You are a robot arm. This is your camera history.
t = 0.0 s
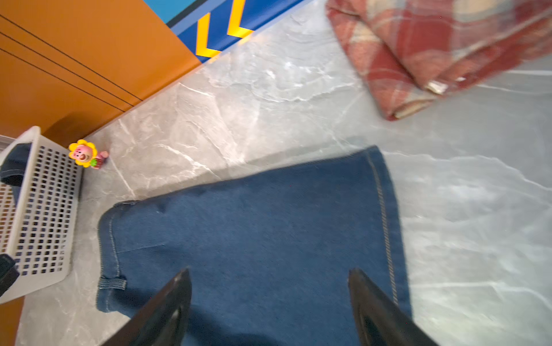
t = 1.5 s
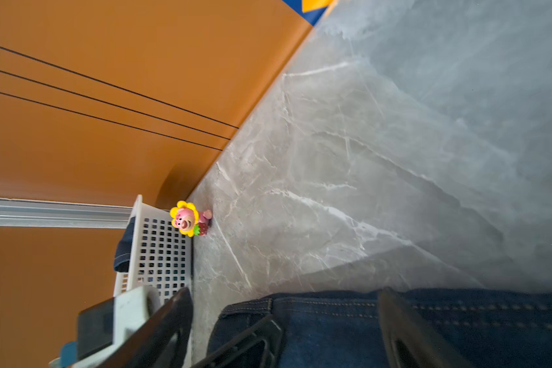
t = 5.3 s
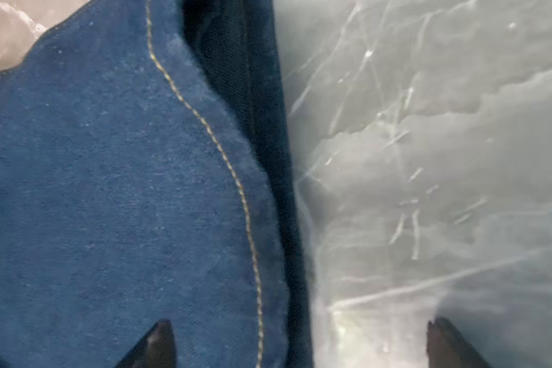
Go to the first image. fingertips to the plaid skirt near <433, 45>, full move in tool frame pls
16 cm right; 10 cm up; 15 cm forward.
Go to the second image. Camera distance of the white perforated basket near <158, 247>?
38 cm.
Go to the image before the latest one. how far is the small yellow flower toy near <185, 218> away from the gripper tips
32 cm.
